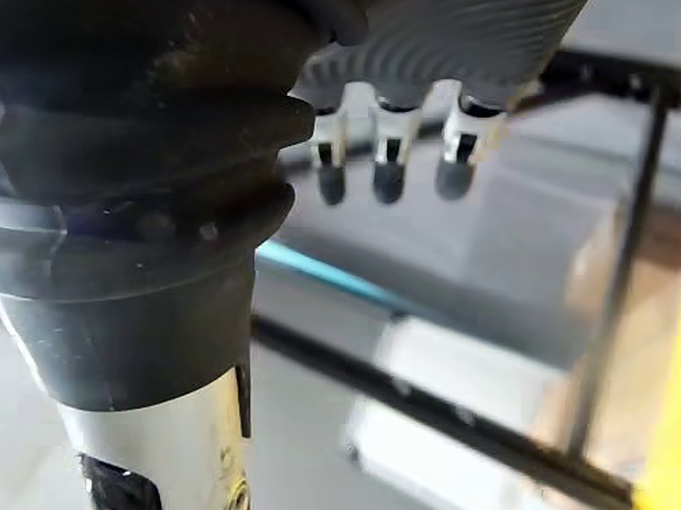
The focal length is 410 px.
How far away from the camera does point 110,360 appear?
0.063 metres

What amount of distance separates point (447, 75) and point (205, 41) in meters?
0.068

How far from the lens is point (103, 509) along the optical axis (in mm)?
77

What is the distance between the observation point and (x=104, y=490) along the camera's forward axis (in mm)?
75

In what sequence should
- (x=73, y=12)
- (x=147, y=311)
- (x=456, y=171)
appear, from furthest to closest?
1. (x=456, y=171)
2. (x=147, y=311)
3. (x=73, y=12)

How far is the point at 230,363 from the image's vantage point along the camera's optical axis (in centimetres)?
7.6

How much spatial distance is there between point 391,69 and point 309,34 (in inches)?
1.55

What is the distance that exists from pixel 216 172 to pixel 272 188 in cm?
1.2

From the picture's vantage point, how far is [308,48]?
0.204 feet

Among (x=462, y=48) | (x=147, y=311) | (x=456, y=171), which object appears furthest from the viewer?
(x=456, y=171)

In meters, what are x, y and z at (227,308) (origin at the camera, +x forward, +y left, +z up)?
(0.070, 0.019, -0.009)

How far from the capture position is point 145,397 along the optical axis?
69 millimetres

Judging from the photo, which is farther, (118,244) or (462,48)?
(462,48)

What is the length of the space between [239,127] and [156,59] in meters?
0.013

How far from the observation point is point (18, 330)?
6.1 centimetres

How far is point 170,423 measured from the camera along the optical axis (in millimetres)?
73

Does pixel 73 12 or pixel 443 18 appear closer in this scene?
pixel 73 12

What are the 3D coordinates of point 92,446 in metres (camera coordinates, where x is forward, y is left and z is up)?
(0.072, 0.043, -0.033)

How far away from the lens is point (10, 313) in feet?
0.196

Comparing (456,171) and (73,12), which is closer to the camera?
(73,12)

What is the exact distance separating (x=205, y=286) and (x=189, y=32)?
0.117ft

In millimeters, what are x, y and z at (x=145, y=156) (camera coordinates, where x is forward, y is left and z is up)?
(48, 23, 12)
